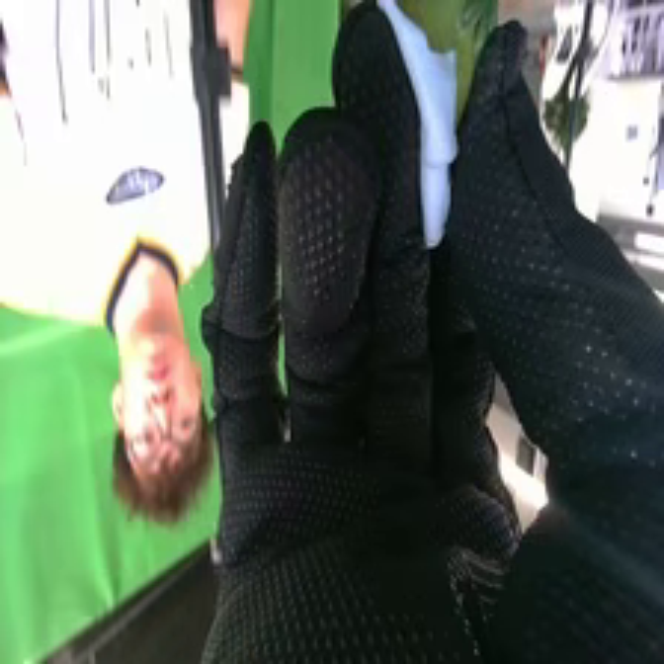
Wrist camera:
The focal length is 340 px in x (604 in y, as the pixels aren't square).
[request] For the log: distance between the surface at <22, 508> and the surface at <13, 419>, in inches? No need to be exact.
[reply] roughly 6 in
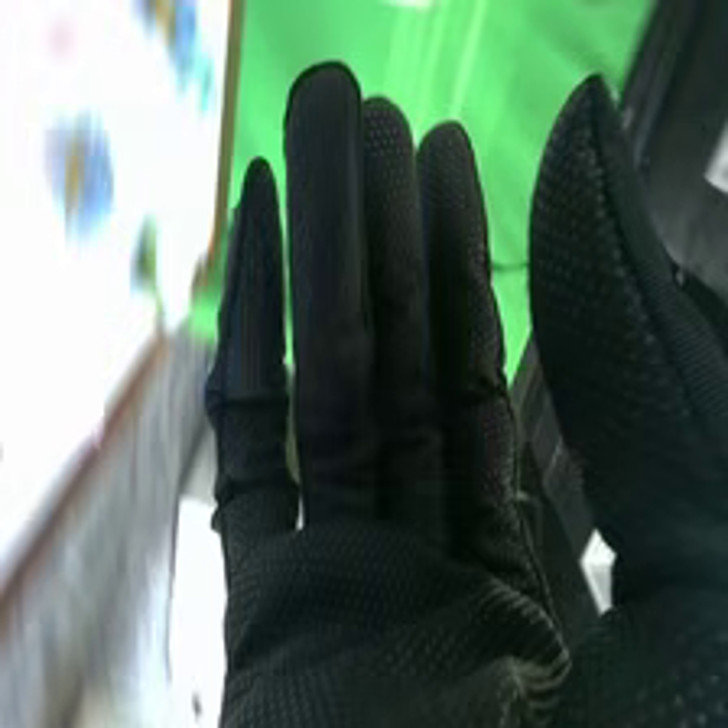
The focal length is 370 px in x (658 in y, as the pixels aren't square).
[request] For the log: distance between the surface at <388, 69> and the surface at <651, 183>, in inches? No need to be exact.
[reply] roughly 74 in
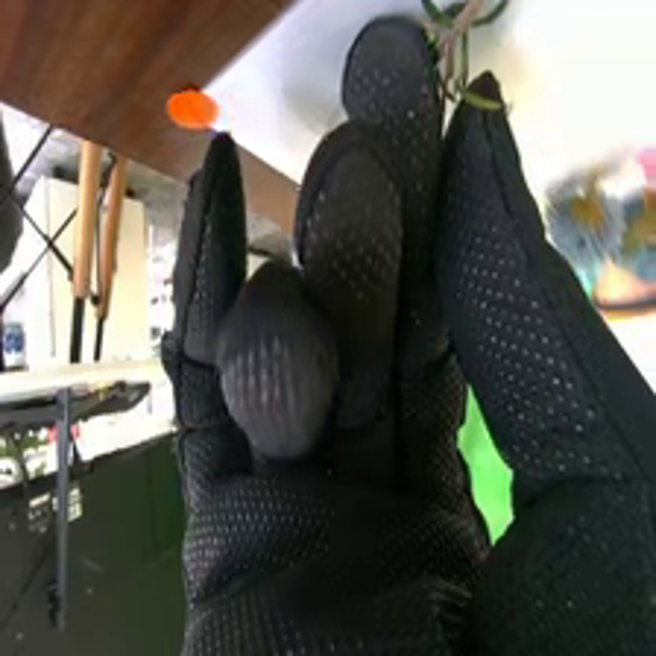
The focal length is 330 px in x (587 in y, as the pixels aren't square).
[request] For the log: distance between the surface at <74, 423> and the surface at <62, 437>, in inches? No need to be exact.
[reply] roughly 1 in
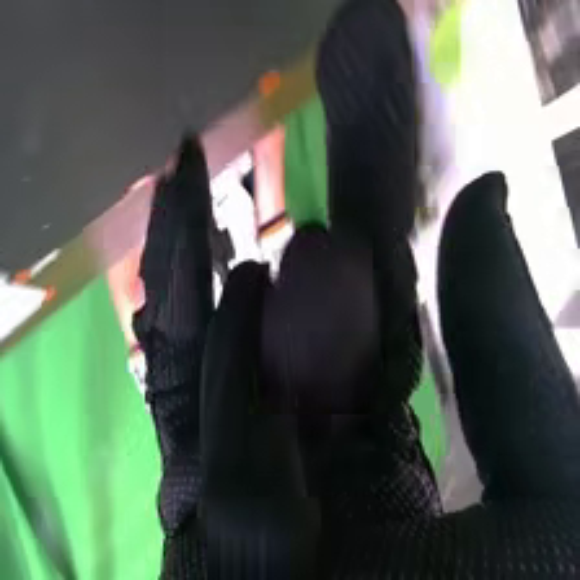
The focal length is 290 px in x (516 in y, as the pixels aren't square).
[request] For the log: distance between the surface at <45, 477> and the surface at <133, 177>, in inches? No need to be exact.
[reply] roughly 40 in
